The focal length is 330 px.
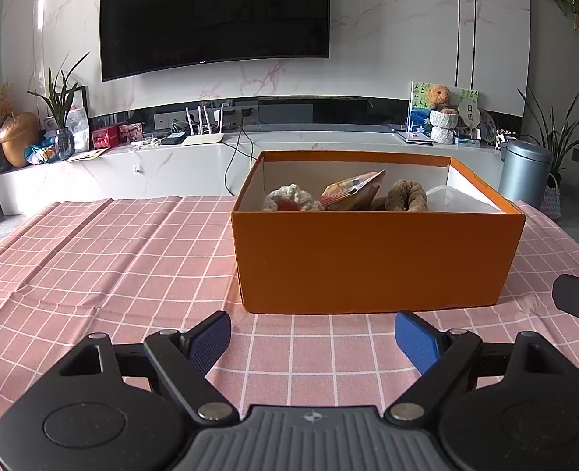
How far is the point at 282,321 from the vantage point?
325 millimetres

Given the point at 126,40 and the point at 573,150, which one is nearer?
the point at 126,40

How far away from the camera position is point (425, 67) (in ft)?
4.687

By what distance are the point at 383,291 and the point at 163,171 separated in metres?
1.434

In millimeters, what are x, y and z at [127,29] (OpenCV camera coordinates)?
(-851, -1053, 1281)

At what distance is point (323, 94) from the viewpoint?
154.7 centimetres

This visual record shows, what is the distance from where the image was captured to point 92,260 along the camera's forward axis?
429 mm

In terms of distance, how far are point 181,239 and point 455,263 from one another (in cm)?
37.5

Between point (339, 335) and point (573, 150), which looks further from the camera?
point (573, 150)

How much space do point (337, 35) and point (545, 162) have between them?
1.172 metres

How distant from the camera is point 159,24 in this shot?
128.1cm

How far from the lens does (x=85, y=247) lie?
46.6 cm

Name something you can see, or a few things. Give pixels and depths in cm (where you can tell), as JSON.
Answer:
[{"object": "lumpy cream plush", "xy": [291, 200], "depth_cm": 35.1}, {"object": "worktop", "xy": [114, 270], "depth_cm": 40.8}, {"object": "crinkled orange packet", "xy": [355, 195], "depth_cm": 37.5}, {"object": "orange box", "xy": [377, 263], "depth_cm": 29.8}, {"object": "brown ring-shaped plush", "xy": [407, 195]}]

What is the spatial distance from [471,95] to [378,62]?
0.545 meters

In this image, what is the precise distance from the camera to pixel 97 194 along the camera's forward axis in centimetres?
156.7

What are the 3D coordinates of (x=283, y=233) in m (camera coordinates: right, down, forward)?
(-0.005, -0.001, 0.288)

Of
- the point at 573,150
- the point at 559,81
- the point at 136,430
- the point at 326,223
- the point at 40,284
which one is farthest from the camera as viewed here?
the point at 573,150

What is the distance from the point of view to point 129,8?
1.222 metres
